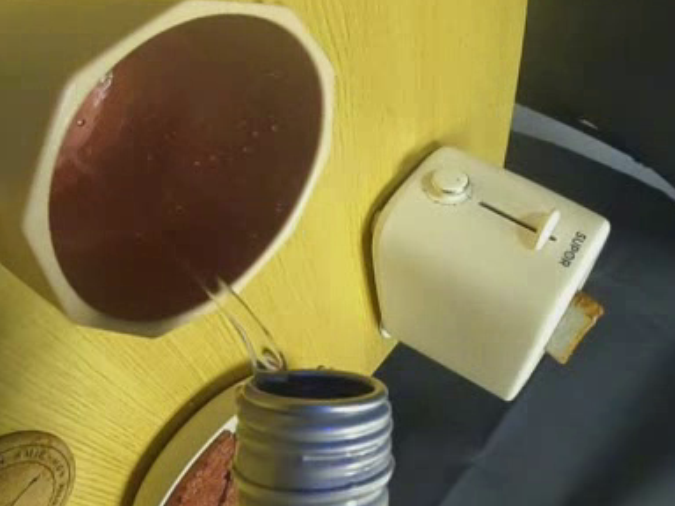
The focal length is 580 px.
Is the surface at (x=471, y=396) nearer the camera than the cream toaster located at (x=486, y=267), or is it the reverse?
The cream toaster located at (x=486, y=267).
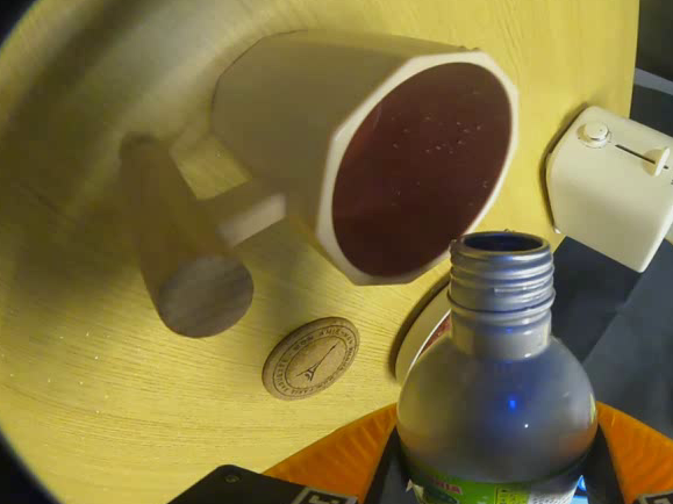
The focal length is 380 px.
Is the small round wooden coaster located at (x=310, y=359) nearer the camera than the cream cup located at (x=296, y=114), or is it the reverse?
The cream cup.
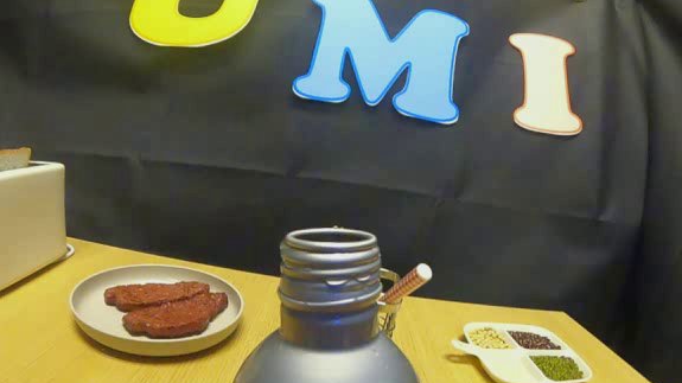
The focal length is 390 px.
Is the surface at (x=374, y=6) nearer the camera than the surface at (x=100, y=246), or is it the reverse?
The surface at (x=100, y=246).
